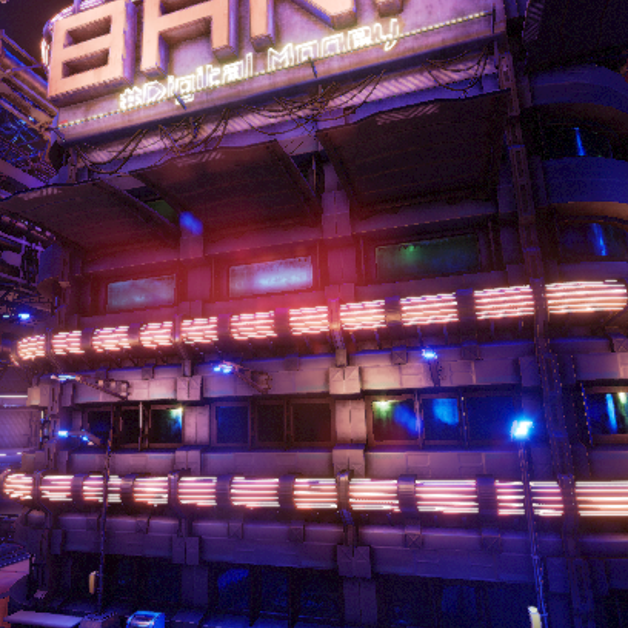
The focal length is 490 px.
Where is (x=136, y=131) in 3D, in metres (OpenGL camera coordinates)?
(-6.49, 6.62, -17.43)

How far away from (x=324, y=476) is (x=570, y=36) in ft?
43.6

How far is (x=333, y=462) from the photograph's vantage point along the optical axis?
540 inches

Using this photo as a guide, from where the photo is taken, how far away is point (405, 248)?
15223mm

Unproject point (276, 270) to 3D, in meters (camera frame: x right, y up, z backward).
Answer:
(-1.29, 1.45, -16.26)

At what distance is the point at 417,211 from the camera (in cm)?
1460

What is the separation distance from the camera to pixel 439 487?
1226 cm

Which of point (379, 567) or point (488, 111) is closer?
point (488, 111)

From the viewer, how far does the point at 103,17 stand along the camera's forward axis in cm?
1745

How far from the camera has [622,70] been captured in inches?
675

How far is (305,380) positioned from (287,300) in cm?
253

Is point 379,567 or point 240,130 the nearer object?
point 379,567

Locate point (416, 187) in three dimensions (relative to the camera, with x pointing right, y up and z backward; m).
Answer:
(2.84, 3.57, -14.02)

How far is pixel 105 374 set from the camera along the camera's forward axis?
16.3 metres

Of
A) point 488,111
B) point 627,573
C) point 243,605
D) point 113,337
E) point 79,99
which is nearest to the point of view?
point 488,111

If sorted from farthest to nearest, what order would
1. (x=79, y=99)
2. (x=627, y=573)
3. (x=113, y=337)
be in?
(x=79, y=99) → (x=113, y=337) → (x=627, y=573)

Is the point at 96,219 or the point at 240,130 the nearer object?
the point at 96,219

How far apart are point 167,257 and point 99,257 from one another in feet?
9.42

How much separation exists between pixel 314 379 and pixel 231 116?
372 inches

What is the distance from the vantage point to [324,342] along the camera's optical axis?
14634 millimetres

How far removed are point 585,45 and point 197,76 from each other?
11.5m

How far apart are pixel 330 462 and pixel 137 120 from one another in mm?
13200

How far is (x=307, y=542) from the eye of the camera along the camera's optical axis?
536 inches
